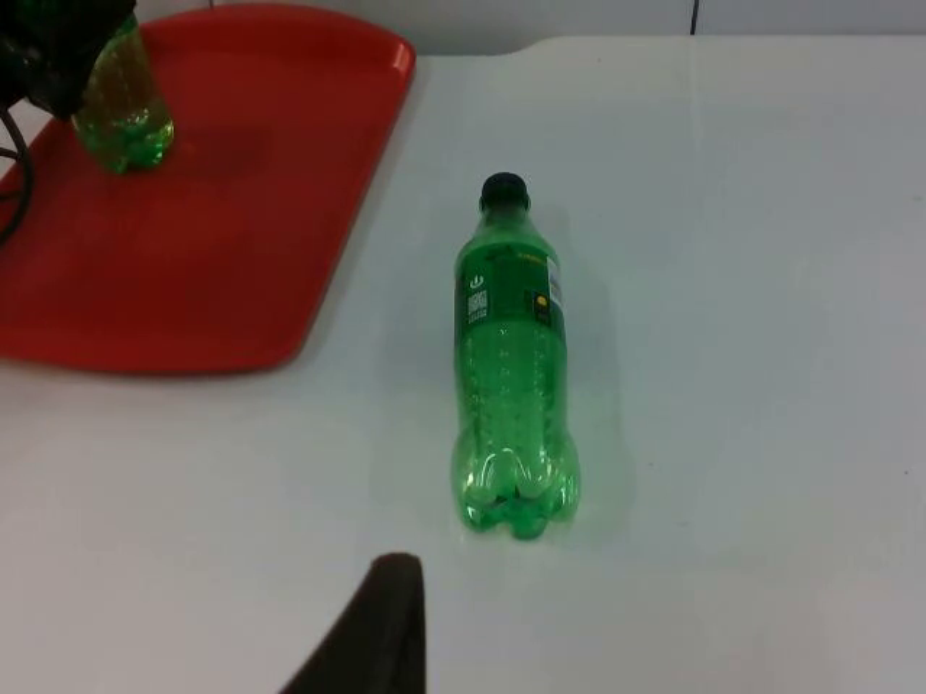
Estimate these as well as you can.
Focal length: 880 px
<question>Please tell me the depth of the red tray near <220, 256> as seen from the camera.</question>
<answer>580 mm.</answer>
